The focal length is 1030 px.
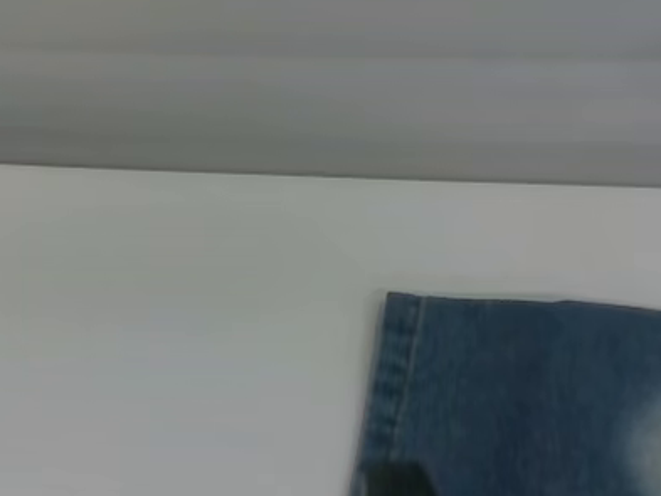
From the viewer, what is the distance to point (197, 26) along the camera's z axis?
526 mm

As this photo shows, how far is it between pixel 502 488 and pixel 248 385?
126mm

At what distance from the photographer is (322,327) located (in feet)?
1.67

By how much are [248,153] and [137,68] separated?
0.09 metres

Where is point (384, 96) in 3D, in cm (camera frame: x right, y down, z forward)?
(3.0, -8.4, 58.2)

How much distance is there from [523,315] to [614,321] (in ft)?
0.15

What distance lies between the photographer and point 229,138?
59.6 centimetres

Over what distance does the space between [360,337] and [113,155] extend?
0.20m

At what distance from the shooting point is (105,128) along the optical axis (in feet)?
1.93

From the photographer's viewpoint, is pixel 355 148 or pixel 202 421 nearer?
pixel 202 421

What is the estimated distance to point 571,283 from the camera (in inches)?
21.40

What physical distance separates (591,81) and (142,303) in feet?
0.90

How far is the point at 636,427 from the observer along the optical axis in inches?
19.40

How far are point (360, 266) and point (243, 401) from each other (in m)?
0.10

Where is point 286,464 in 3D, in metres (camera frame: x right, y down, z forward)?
(-0.020, 0.100, 0.467)

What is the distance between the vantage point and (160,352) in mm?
489

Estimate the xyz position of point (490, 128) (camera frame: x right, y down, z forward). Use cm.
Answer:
(9.2, -6.9, 60.9)

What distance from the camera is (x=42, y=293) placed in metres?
0.50

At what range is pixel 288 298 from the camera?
515 mm

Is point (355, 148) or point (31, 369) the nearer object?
point (31, 369)
